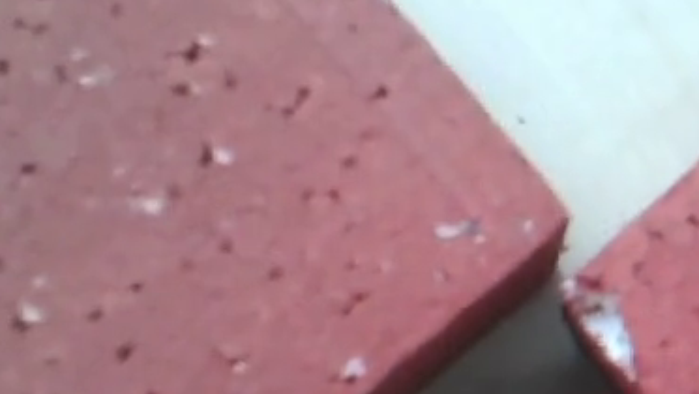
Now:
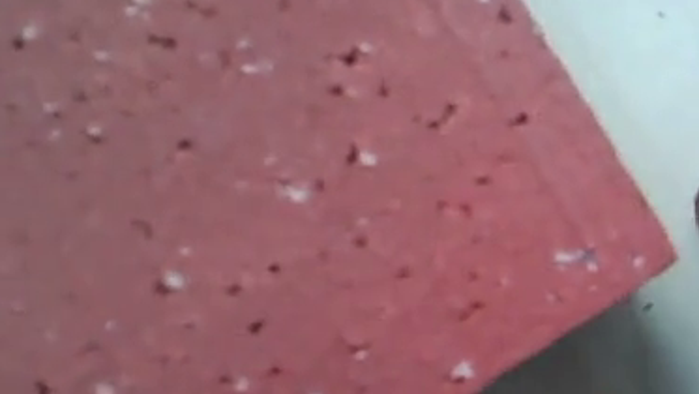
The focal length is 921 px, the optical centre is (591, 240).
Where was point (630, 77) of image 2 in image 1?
hidden
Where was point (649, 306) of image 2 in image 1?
out of view
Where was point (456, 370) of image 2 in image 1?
moved
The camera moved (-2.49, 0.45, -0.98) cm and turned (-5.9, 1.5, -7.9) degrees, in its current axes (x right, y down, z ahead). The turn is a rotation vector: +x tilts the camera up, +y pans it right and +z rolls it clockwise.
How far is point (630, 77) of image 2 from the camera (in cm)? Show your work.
In image 1: hidden, so can't triangulate
Depth by eye ≈ 15.7 cm
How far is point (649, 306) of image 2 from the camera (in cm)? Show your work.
In image 1: out of view, so can't triangulate
Depth by eye ≈ 15.5 cm
